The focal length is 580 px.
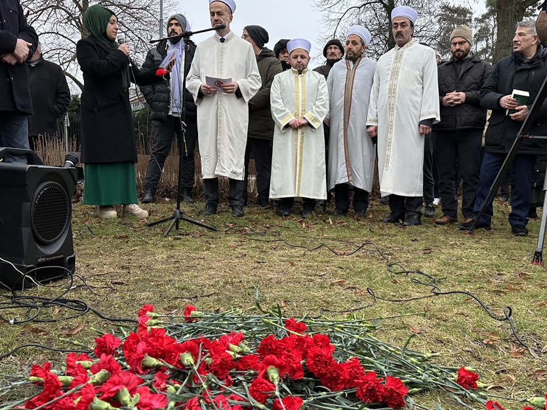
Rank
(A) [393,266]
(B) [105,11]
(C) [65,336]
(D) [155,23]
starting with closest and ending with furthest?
1. (C) [65,336]
2. (A) [393,266]
3. (B) [105,11]
4. (D) [155,23]

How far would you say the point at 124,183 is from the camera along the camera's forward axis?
5.84m

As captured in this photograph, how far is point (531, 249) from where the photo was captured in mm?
4602

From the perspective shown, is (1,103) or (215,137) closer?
(1,103)

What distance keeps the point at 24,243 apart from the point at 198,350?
188cm

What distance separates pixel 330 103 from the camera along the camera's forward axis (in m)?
6.78

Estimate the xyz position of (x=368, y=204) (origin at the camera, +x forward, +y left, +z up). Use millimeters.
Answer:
(7684, -1280, 4)

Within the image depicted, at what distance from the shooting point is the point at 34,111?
6.96 meters

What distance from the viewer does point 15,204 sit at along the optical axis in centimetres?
308

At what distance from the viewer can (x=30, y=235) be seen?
10.2 feet

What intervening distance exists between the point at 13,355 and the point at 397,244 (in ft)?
10.8

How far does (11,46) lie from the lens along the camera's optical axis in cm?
404

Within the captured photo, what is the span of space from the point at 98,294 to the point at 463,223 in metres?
3.94

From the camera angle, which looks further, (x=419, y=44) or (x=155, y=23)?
(x=155, y=23)

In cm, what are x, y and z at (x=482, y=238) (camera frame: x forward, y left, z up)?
(514, -189, -31)

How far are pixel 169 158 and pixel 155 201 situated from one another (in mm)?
802

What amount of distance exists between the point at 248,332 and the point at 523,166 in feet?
13.8

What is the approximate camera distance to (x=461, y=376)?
5.74 feet

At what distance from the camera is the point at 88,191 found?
5871 mm

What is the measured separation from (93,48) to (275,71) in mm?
2239

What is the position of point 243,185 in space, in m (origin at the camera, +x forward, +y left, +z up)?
(6.79, 0.35, 0.23)

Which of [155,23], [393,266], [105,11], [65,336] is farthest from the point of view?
[155,23]

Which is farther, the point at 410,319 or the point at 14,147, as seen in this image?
the point at 14,147
